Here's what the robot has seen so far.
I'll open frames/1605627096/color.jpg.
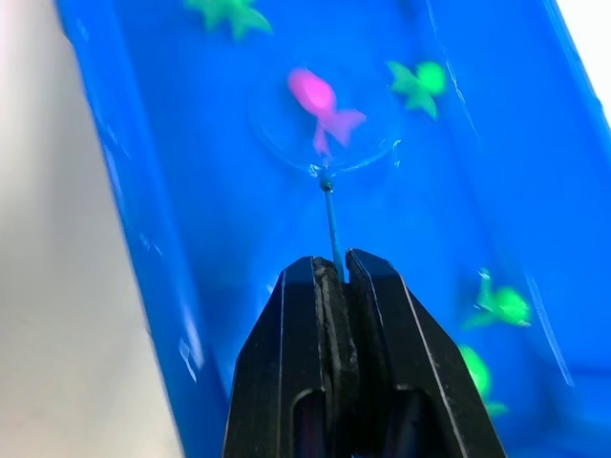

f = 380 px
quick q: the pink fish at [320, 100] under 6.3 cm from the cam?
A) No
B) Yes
A
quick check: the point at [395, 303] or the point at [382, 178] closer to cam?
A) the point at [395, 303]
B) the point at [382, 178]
A
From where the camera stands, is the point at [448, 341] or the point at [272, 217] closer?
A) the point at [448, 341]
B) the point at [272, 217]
A
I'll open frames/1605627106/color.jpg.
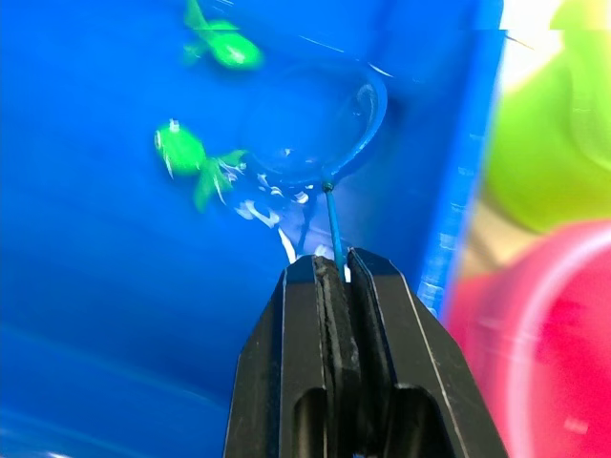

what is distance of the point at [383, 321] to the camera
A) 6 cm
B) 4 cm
A
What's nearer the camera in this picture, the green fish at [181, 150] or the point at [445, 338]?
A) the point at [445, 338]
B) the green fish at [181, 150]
A
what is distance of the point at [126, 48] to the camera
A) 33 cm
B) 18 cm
B
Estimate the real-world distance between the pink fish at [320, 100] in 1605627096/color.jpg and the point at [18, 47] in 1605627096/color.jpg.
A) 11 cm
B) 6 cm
A
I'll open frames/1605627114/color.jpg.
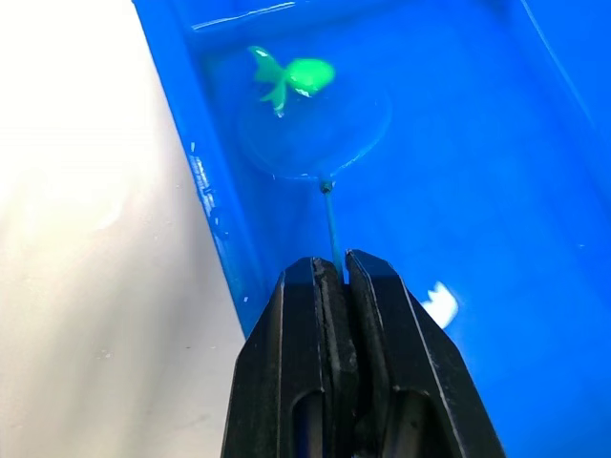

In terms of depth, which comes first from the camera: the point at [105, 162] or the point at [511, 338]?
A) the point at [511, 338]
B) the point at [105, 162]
A
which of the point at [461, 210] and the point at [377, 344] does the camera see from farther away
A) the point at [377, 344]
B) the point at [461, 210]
B
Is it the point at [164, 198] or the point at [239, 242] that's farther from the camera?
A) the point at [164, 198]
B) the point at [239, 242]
A
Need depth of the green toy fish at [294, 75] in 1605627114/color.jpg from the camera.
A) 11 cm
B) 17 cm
B
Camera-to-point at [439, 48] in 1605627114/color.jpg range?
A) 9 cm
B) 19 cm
B
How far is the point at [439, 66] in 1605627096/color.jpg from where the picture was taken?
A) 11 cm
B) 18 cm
B
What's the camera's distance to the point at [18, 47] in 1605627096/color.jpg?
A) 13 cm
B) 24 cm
A
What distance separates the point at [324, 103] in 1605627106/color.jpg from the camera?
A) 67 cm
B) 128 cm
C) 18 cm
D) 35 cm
C
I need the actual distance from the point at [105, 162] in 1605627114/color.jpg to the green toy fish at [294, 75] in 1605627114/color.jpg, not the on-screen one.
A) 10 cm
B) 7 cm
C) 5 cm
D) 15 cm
A
